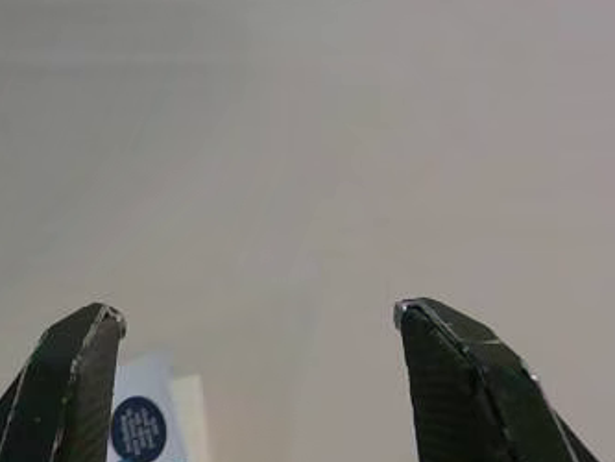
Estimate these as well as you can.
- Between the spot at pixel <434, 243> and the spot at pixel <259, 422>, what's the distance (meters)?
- About 0.164m, straight-line.
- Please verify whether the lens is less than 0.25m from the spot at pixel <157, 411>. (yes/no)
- no
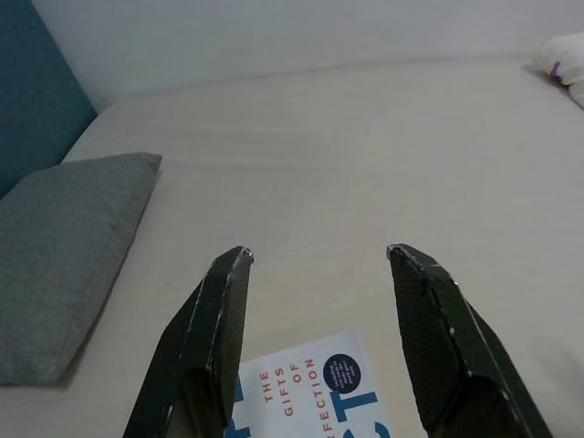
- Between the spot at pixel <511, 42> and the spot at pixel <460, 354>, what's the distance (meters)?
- About 0.990m, straight-line.
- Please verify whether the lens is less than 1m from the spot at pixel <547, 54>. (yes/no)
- yes
